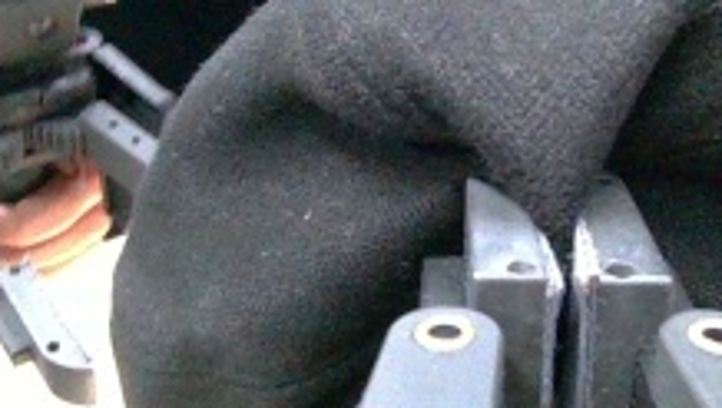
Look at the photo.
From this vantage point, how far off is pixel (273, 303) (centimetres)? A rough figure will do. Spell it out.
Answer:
ten centimetres
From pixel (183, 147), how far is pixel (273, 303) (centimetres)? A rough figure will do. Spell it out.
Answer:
three centimetres
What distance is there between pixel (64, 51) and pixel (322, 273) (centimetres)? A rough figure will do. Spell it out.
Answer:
twenty-one centimetres
